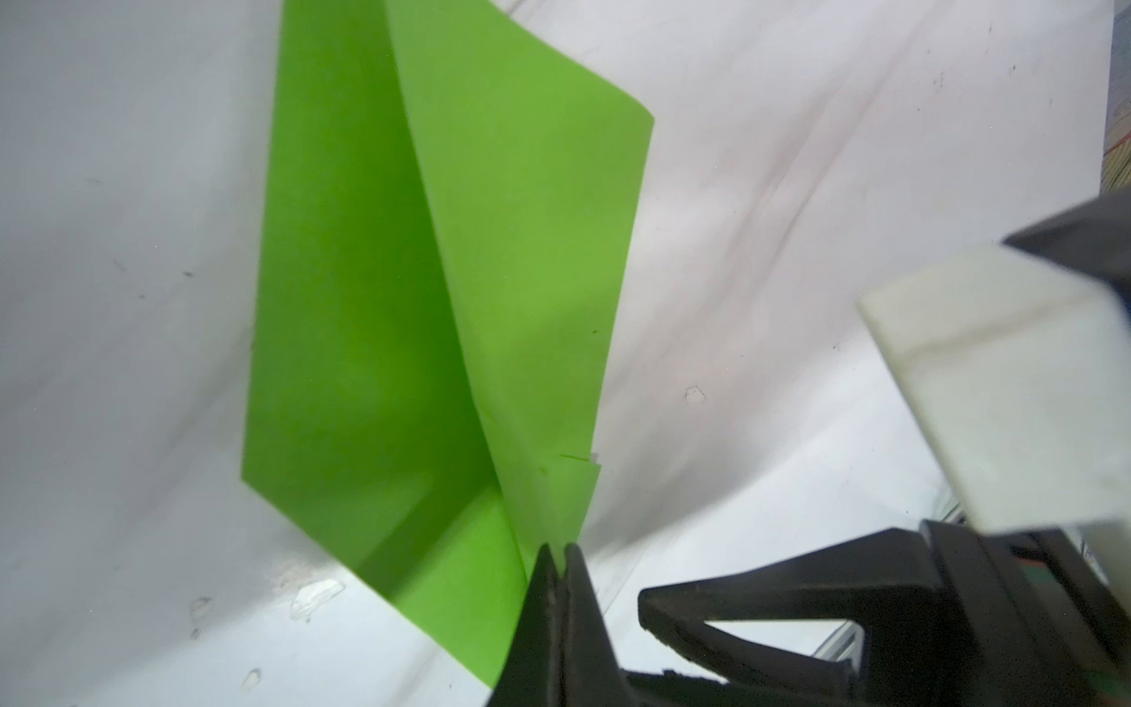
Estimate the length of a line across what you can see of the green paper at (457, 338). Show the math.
Actual span: about 9.6 cm
Opposite edges: (256, 318), (607, 354)
Span in the image = sqrt((607 - 256)^2 + (354 - 318)^2) = 353 px
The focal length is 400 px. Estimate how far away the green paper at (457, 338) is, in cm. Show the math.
Distance from the camera = focal length * actual span / span in the image = 400 * 9.6 / 353 = 10.9 cm
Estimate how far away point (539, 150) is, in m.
0.114
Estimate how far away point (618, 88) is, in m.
0.122
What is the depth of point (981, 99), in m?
0.221
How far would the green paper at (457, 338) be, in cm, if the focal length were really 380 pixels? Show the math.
Distance from the camera = focal length * actual span / span in the image = 380 * 9.6 / 353 = 10.3 cm
